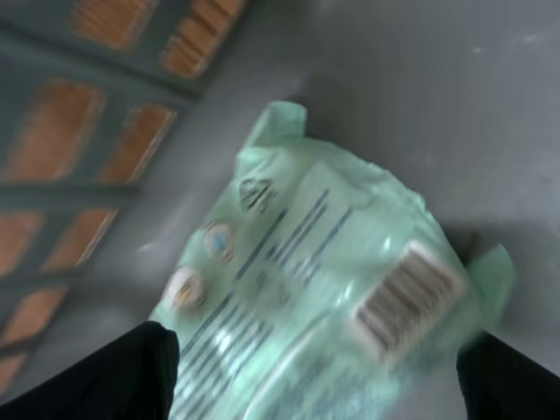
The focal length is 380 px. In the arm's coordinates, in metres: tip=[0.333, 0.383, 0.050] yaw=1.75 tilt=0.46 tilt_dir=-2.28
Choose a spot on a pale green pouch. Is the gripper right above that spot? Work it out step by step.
Pale green pouch: pixel (323, 292)
Spot straight below the gripper: (310, 344)
Error right in the picture ≈ 0.003 m
Error up in the picture ≈ 0.013 m
Picture right, in the arm's axes = (cos(yaw), sin(yaw)) = (cos(1.75), sin(1.75)) = (-0.178, 0.984)
Picture up, in the arm's axes = (-sin(yaw), cos(yaw)) = (-0.984, -0.178)
Move = error right * picture right + error up * picture up = 0.003 * (-0.178, 0.984) + 0.013 * (-0.984, -0.178) = (-0.013, 0.001) m
New position = tip + move = (0.333, 0.383) + (-0.013, 0.001) = (0.320, 0.384) m
Distance to move = sqrt((-0.013)^2 + 0.001^2) = 0.013 m
Lined up (within 0.02 m)? 0.013 < 0.02, so yes
